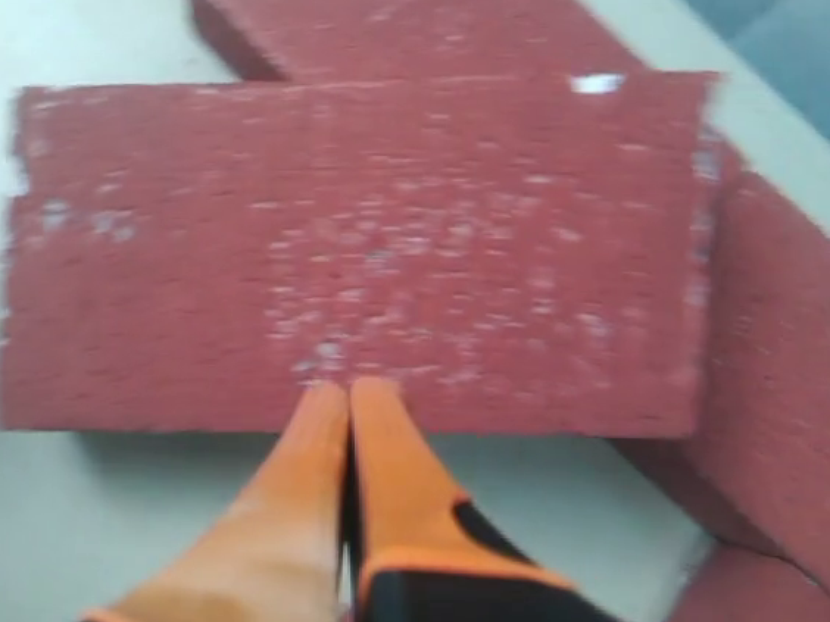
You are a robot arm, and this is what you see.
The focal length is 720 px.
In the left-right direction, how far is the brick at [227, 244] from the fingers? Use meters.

Left by 0.041m

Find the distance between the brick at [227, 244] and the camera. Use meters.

~0.238m

